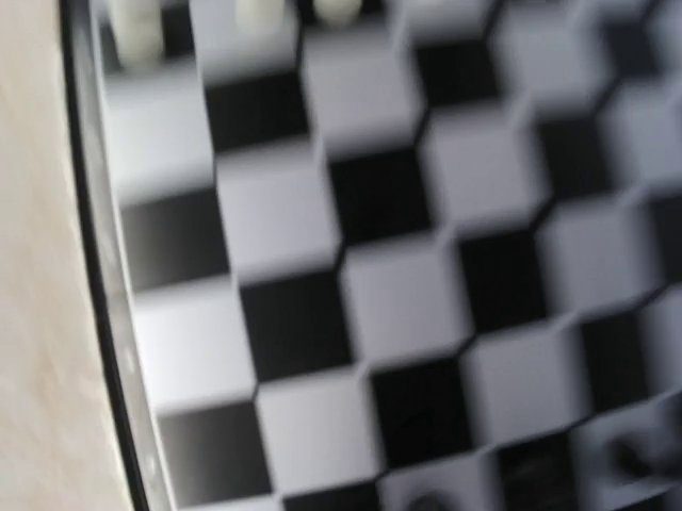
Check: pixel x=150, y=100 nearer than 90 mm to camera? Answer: no
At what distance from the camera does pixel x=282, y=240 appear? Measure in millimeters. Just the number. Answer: 164
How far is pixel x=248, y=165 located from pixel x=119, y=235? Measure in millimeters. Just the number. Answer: 46
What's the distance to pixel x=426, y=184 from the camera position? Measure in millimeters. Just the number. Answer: 166
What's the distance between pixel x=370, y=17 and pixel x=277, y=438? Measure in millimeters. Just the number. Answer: 137
